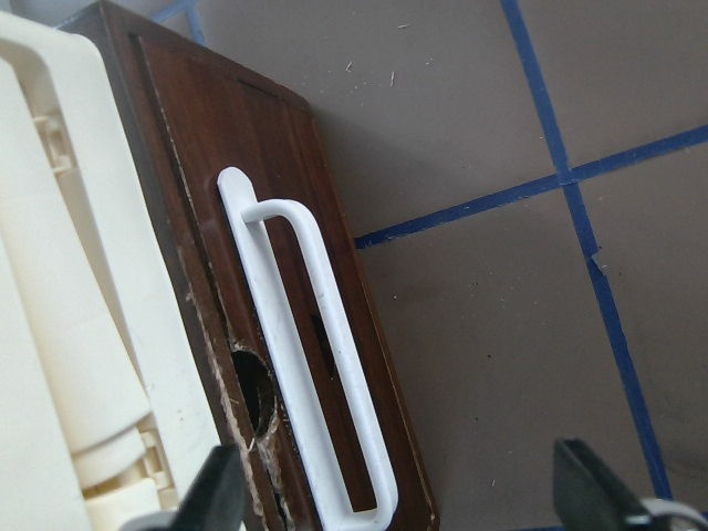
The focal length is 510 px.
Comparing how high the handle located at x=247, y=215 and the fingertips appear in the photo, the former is higher.
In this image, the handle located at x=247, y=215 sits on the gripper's left.
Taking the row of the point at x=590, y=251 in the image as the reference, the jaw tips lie below it.
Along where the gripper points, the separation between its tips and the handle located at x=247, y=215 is 8.6 cm.
